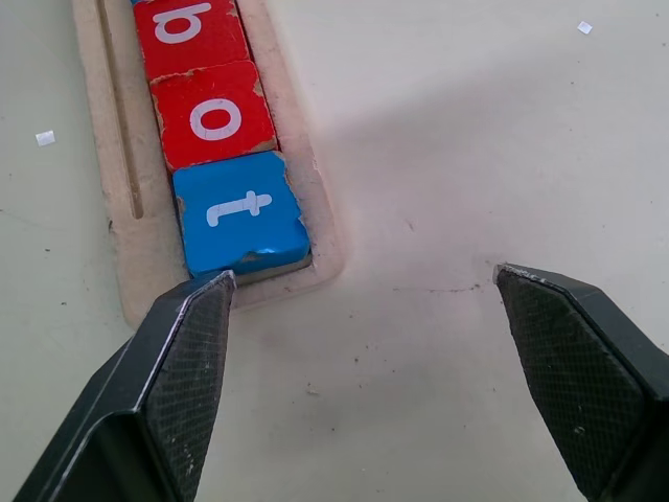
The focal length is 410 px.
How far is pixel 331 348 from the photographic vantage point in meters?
0.113

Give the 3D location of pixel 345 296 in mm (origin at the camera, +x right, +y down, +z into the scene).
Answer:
(5, 13, 117)

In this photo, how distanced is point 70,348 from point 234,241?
2.23 inches

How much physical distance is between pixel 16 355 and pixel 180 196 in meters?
0.064

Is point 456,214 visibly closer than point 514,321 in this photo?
No

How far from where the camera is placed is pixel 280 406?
0.109 meters

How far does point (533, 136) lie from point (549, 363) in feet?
0.277

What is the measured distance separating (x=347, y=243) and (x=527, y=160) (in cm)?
6.5

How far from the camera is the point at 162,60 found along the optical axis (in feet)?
0.414

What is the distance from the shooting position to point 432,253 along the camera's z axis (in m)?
0.122

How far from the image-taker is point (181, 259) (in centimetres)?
11.5

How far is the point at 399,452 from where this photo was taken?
0.343 feet

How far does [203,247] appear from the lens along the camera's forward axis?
10.4 centimetres

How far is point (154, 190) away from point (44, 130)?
0.047 metres

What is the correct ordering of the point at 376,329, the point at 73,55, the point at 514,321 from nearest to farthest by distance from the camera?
the point at 514,321, the point at 376,329, the point at 73,55

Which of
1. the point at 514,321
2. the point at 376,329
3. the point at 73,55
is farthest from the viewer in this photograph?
the point at 73,55

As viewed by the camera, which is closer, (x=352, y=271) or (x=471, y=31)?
(x=352, y=271)

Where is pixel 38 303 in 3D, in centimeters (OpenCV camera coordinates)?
(-8.3, 1.5, 11.6)

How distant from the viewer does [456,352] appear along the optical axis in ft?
0.370

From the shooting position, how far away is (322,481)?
10.3cm

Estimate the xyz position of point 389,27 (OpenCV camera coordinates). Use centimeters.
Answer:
(2.1, -7.9, 14.4)

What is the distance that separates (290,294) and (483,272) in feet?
0.186

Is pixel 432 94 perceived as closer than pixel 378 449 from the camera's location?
No
